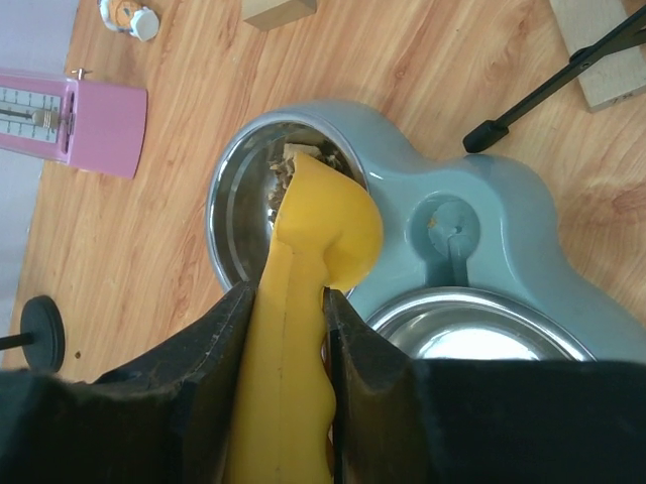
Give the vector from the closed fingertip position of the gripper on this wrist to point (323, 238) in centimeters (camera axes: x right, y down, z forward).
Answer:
(1.1, -1.8, 1.0)

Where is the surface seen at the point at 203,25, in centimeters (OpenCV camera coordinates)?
(-10.5, -19.0, 37.4)

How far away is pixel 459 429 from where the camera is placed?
31 millimetres

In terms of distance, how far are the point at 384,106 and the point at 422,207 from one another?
105mm

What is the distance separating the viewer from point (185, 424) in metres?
0.062

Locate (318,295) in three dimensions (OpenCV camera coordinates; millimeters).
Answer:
(-1, 15, 124)

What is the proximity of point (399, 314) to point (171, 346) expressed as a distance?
134 mm

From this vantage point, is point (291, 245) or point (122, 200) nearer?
point (291, 245)

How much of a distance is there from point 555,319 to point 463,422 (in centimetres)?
16.3

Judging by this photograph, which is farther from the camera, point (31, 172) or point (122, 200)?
point (31, 172)

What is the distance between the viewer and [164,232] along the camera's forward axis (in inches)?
16.50

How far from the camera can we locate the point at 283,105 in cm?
32.5

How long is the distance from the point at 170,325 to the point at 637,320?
37.0cm

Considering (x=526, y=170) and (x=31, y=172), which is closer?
(x=526, y=170)

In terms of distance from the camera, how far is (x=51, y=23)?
0.499m

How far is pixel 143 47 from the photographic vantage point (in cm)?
42.8

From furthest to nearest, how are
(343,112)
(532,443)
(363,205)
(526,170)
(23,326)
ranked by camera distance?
(23,326) → (343,112) → (526,170) → (363,205) → (532,443)

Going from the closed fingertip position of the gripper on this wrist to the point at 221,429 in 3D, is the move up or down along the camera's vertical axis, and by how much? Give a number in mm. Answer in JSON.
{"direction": "down", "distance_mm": 20}

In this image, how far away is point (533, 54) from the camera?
22.6 centimetres

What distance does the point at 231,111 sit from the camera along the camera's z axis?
1.174 ft

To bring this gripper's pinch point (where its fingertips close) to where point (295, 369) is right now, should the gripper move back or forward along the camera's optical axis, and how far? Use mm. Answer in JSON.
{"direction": "back", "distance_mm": 51}

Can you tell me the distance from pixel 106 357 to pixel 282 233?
0.437 metres

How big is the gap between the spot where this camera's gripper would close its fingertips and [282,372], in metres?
0.054

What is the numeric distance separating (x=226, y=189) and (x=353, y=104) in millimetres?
97

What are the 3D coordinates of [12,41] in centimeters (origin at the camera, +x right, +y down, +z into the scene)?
(-35.7, -23.1, 48.0)

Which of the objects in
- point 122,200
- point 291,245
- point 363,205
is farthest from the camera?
point 122,200

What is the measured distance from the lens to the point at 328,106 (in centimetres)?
24.8
